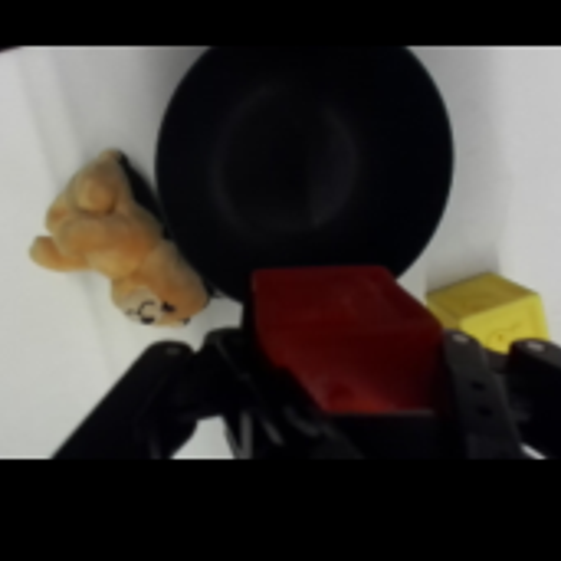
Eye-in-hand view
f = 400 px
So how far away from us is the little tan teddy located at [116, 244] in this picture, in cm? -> Depth: 23 centimeters.
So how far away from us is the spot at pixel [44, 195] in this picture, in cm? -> Depth: 28 centimeters.
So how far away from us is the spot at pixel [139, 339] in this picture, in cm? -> Depth: 32 centimeters.
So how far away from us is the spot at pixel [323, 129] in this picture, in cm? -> Depth: 28 centimeters.
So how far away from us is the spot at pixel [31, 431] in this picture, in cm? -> Depth: 33 centimeters.
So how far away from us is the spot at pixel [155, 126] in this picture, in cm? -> Depth: 27 centimeters.
